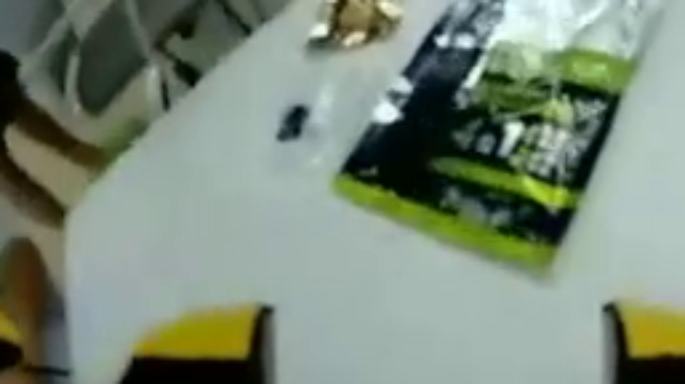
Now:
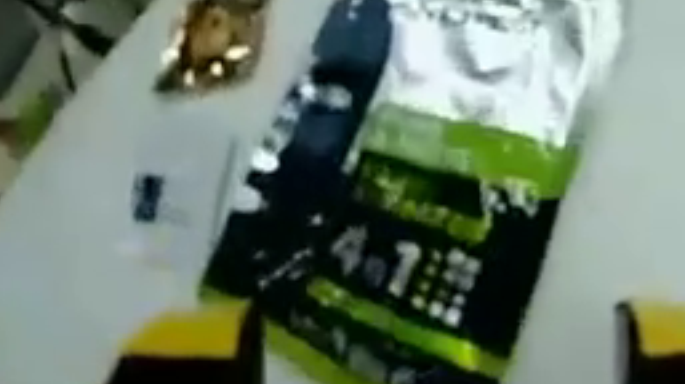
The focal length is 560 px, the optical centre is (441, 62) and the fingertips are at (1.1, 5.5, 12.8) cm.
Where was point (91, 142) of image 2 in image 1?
[234, 94]
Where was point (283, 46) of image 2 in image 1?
[418, 15]
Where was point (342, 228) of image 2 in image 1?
[463, 121]
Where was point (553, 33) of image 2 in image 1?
out of view
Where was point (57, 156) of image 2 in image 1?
[199, 107]
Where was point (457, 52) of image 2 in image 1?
[555, 7]
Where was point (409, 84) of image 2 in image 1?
[519, 28]
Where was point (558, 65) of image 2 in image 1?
[628, 15]
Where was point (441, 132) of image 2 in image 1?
[541, 56]
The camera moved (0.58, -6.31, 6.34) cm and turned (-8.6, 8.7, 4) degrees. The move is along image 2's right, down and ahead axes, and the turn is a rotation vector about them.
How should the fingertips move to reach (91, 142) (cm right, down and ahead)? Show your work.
In image 1: (234, 94)
Lens distortion: too large to triangulate
Depth by eye ~ 25.5 cm
Right of the camera ~ -18.6 cm
Down from the camera ~ 4.3 cm
From the fingertips = (right, down, depth) - fingertips = (-18.6, 4.3, 25.5) - (1.1, 5.5, 12.8) = (-19.7, -1.2, 12.7) cm
Between the fingers? no
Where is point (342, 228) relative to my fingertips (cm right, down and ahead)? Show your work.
In image 1: (463, 121)
Lens distortion: small
Corrected for the turn = (463, 121) rotated by (8.6, -8.7, -4) degrees = (379, 38)
Parallax in y = 38 - 228 = -190 px
Pixels from centre = 38 - 62 = -24 px
Depth = (focal length * move down - pixels from centre * move ahead) / parallax = (560 * (-6.31) - (-24) * 6.34) / (-190) = (-3533.6 - (-152.16)) / (-190) = -3381.44 / (-190) = 17.8 cm
Right of the camera ~ -3.3 cm
Down from the camera ~ 5.5 cm
From the fingertips = (right, down, depth) - fingertips = (-3.3, 5.5, 17.8) - (1.1, 5.5, 12.8) = (-4.4, 0.0, 5.0) cm
Between the fingers? no
